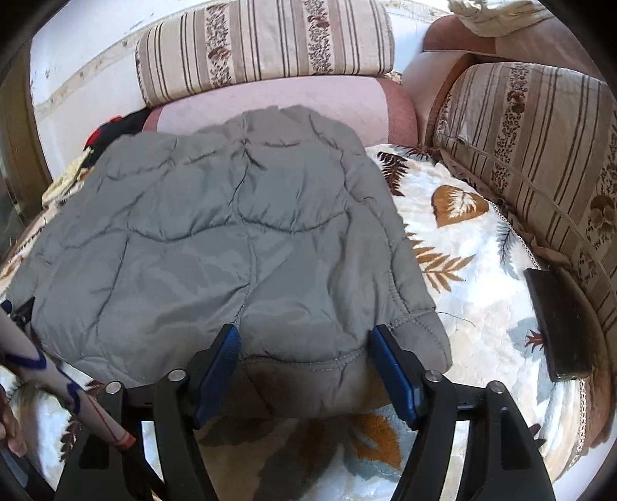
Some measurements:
Length of the straight line joining the spot at pixel x=248, y=235 and the spot at pixel x=307, y=87? Answer in inches.
21.5
Range to the spot at pixel x=372, y=113? Answer in inches.
19.3
At what distance from the camera does the spot at pixel x=307, y=87 appear? Answer in inches.
19.0
